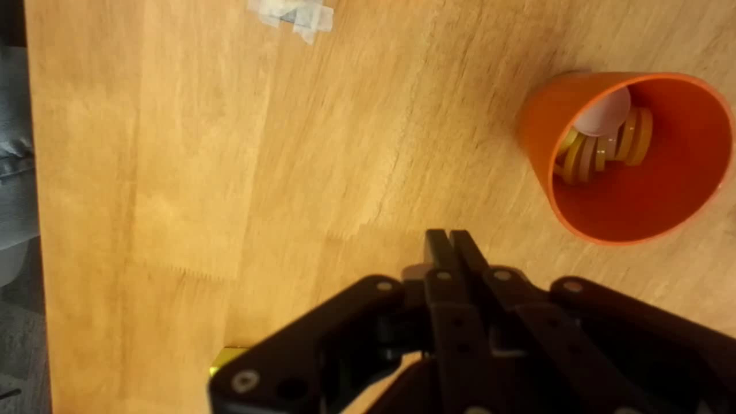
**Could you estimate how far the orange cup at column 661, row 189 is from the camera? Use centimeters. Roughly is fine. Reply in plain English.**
The depth of the orange cup at column 661, row 189 is 21 cm.

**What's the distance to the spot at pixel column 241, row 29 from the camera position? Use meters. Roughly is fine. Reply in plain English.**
From where the picture was taken, the spot at pixel column 241, row 29 is about 0.24 m away.

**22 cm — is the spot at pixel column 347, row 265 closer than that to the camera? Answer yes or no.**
No

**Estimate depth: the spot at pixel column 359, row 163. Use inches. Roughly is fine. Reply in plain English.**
The depth of the spot at pixel column 359, row 163 is 11 in.

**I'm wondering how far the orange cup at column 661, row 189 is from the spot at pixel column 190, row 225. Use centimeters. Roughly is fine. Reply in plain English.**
Measured in 3D, the distance from the spot at pixel column 190, row 225 to the orange cup at column 661, row 189 is 29 cm.

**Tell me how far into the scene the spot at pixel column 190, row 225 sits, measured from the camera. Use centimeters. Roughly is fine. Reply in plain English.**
Looking through the camera, the spot at pixel column 190, row 225 is about 30 cm away.

